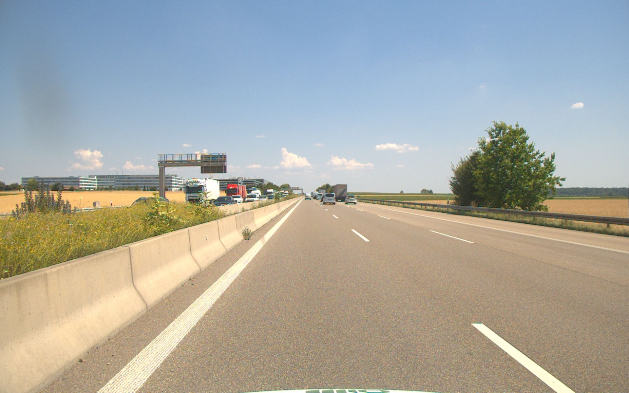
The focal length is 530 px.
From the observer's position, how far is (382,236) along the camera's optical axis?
64.7 ft

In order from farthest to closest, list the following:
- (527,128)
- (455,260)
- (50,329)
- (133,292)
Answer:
(527,128) > (455,260) > (133,292) > (50,329)

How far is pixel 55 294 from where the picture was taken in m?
4.72

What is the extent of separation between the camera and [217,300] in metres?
7.65

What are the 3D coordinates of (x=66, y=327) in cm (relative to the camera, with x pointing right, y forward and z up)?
(-230, 482, -116)

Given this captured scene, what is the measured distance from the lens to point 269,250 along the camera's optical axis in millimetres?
14607

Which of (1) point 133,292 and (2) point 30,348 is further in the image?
(1) point 133,292

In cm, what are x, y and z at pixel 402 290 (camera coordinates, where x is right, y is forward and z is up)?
(136, 868, -151)

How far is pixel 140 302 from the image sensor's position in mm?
6676

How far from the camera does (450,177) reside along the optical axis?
5912 cm

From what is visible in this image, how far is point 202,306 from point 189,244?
3172 millimetres

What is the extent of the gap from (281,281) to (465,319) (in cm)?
366

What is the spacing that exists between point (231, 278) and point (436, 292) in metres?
3.67

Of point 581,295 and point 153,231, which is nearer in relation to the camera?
point 581,295

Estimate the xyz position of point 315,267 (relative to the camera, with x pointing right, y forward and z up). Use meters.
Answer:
(-0.09, 11.26, -1.49)

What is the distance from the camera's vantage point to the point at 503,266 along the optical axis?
11.9 meters

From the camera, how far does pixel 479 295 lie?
821 centimetres

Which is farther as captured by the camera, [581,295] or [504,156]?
[504,156]

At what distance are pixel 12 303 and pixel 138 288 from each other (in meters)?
2.79

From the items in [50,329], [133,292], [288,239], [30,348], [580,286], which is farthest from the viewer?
[288,239]

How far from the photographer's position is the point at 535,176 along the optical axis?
1817 inches

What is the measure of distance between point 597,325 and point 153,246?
6077 mm

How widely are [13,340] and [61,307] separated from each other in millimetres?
820
